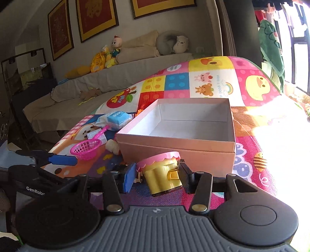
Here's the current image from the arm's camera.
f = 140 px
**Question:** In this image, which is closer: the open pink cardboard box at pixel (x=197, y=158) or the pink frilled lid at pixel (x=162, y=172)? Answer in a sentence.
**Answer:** I'd say the pink frilled lid.

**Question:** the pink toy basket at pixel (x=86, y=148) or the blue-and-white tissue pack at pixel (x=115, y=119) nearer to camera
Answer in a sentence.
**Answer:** It's the pink toy basket.

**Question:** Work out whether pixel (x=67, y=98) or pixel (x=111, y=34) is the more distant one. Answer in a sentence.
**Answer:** My answer is pixel (x=67, y=98).

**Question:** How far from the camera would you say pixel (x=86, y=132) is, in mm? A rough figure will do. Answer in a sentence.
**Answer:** It's roughly 462 mm from the lens.

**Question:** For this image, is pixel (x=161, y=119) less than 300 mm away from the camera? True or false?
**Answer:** false

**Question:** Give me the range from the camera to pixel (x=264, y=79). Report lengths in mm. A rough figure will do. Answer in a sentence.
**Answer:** I'd estimate 454 mm.

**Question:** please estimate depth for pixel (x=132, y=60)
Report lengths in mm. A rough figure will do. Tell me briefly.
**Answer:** Roughly 1338 mm from the viewpoint.

